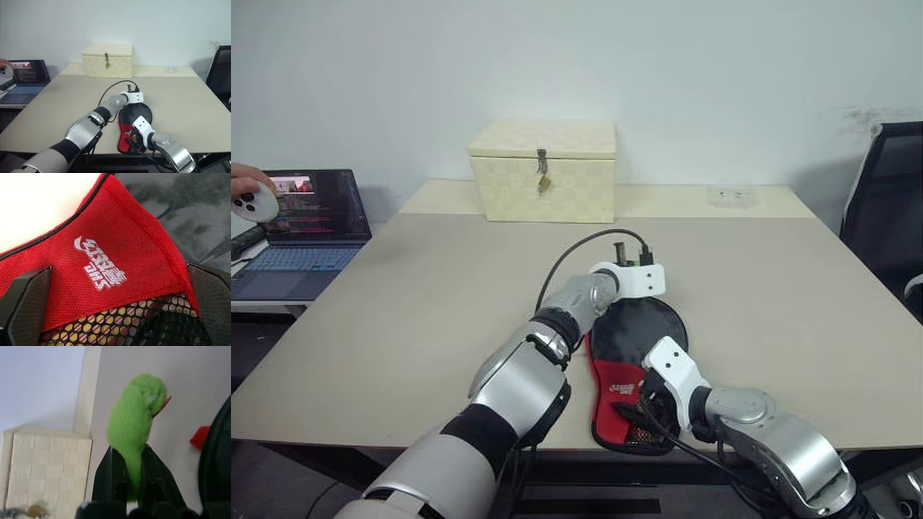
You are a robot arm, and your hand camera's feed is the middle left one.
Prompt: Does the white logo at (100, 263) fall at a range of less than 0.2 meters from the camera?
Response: yes

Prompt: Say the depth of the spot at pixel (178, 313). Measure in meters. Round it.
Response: Looks like 0.10 meters.

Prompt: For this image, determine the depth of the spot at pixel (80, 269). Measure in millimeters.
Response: 102 millimeters, roughly.

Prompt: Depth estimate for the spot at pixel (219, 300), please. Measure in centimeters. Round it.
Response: 8 centimeters, roughly.

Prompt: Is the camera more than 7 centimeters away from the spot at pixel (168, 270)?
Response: yes

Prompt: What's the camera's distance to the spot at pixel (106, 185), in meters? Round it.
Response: Somewhere near 0.12 meters.

